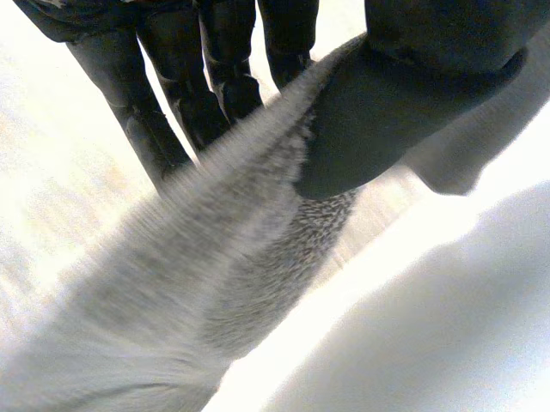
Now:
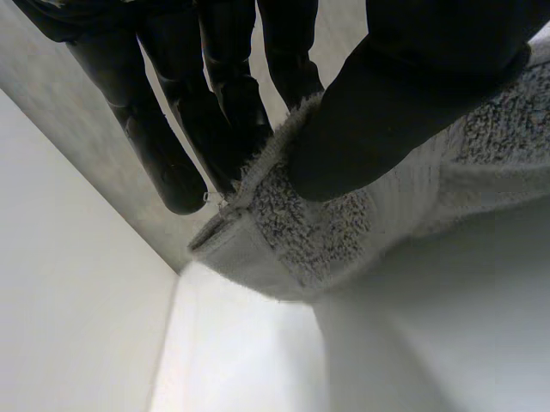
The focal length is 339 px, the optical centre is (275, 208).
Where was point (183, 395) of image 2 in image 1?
out of view
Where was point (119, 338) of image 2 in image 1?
out of view
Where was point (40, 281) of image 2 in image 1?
out of view
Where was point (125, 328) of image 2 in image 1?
out of view
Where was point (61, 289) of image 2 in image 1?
out of view
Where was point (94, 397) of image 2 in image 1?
out of view
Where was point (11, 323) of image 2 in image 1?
out of view
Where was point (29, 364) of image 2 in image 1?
out of view
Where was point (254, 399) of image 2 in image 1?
out of view
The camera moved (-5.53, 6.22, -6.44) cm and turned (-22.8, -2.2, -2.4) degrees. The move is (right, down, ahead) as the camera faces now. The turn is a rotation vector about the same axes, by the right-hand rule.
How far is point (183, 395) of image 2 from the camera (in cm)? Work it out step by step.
Match in image 1: out of view, so can't triangulate
Depth by eye: about 39.5 cm
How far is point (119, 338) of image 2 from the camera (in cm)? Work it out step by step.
Match in image 1: out of view, so can't triangulate
Depth by eye: about 45.8 cm
